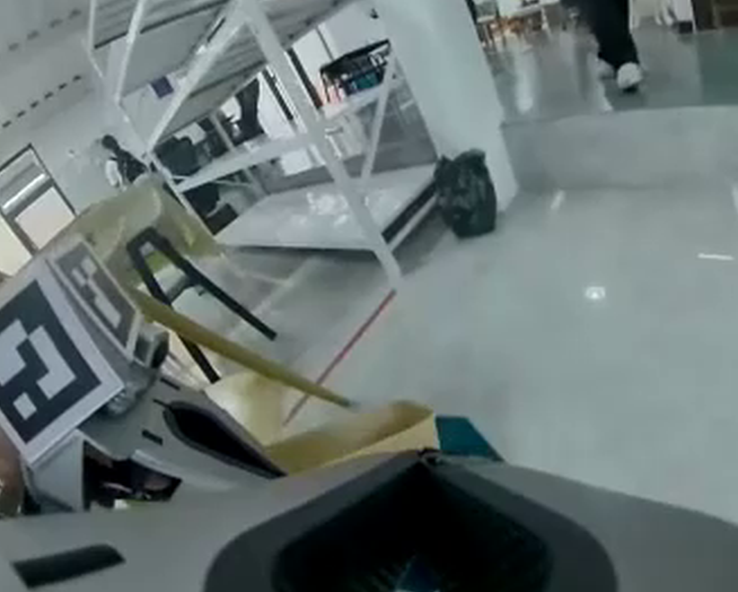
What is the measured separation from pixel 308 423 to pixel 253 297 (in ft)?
3.313

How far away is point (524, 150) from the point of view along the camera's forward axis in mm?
1202

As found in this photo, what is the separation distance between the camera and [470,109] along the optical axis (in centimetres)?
110.9

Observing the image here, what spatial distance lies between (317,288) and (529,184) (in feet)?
3.431

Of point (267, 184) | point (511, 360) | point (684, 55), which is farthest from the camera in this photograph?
point (267, 184)

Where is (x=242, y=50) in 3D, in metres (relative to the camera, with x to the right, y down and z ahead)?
(-0.536, -0.972, 1.163)

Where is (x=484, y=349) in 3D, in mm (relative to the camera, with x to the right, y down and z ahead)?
(300, 142, 855)

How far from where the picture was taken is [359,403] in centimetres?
93.4

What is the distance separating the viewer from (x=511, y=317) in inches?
34.78

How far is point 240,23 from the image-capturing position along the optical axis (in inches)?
32.02

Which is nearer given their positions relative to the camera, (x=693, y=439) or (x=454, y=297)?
(x=693, y=439)

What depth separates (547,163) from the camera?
3.853ft

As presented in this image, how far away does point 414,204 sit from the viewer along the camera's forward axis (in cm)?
136.1

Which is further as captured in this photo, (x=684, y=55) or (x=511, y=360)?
(x=684, y=55)

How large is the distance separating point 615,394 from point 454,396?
0.367 metres

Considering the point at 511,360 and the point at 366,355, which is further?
the point at 366,355

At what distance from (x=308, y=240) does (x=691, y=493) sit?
61.42 inches

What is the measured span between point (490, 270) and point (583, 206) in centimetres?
44.4

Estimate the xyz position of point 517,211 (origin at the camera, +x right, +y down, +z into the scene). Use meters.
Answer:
(0.590, -0.339, 1.244)

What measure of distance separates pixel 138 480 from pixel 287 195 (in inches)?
99.38

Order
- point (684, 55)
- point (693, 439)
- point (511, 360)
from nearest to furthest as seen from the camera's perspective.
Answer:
1. point (693, 439)
2. point (511, 360)
3. point (684, 55)

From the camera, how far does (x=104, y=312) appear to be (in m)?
0.147

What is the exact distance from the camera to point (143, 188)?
1133 mm
